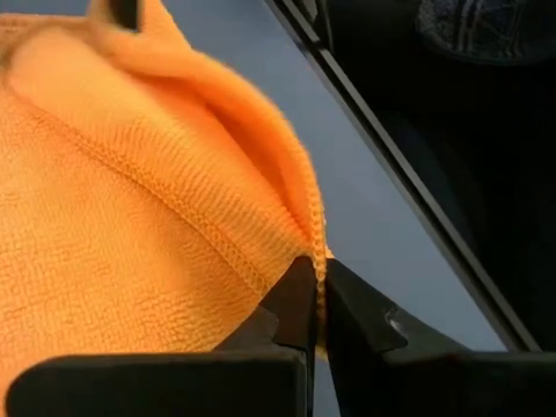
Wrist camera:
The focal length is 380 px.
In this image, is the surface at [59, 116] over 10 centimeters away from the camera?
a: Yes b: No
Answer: a
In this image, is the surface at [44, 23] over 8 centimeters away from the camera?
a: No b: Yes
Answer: b
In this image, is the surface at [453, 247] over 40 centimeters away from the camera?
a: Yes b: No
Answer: b
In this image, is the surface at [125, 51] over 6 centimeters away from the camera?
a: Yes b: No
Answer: a
